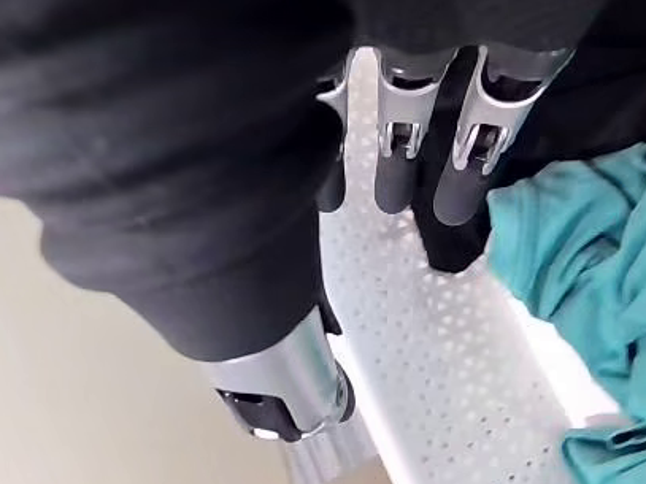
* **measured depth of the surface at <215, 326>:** 0.078 metres
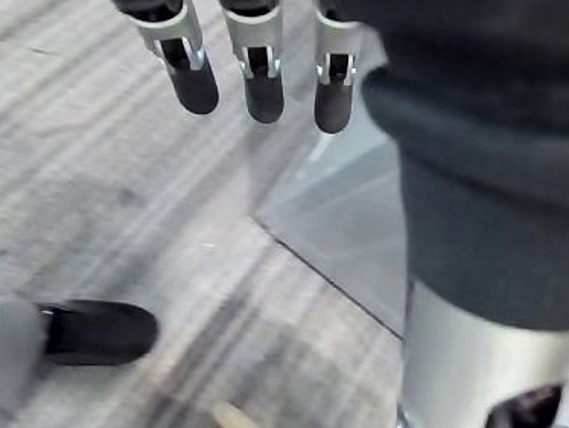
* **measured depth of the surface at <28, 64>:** 0.641 metres
